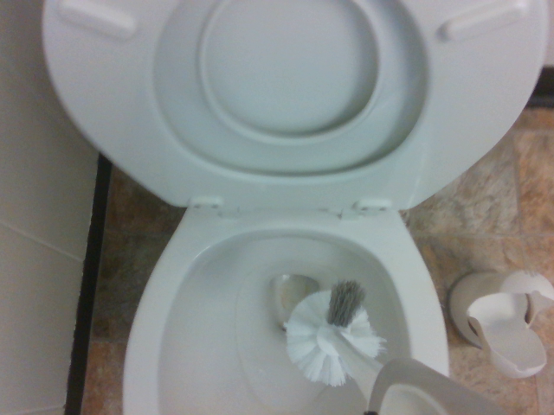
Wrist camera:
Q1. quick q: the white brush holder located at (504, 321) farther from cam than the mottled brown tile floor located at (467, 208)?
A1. Nope

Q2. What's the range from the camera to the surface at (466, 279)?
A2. 37.2 inches

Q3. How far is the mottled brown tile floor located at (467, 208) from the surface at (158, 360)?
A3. 26.1 inches

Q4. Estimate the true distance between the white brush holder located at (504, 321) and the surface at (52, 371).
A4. 27.9 inches

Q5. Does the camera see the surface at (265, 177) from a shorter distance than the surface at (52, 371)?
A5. Yep

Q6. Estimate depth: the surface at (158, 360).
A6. 23.5 inches

